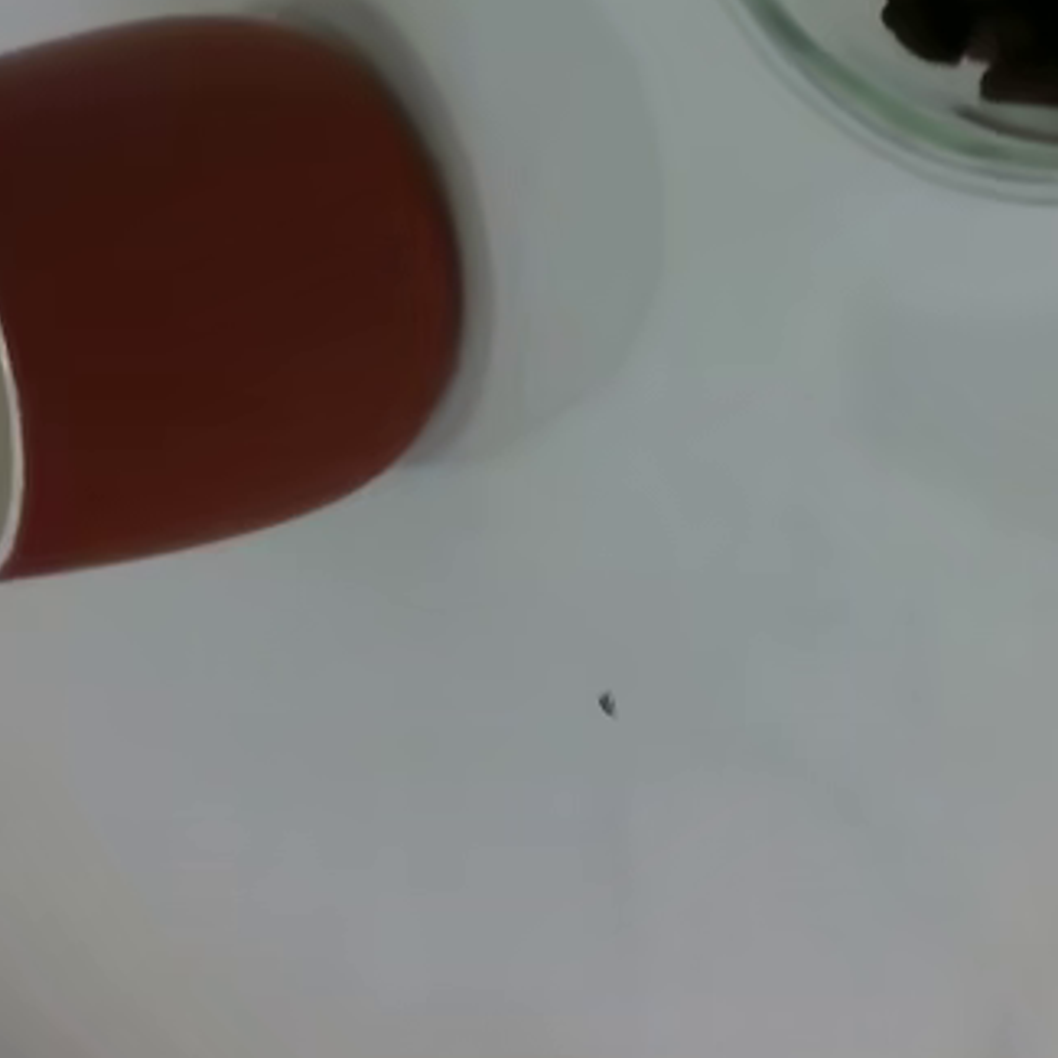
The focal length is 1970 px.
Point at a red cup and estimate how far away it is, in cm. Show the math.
Location: (138, 265)
Endpoints: (73, 41), (199, 543)
Apparent span = sqrt((199 - 73)^2 + (543 - 41)^2) = 518 px
True span: about 8.6 cm
Depth = focal length * true span / apparent span = 1970 * 8.6 / 518 = 32.7 cm
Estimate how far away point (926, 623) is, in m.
0.289
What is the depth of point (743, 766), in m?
0.327
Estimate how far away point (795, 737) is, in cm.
31.6
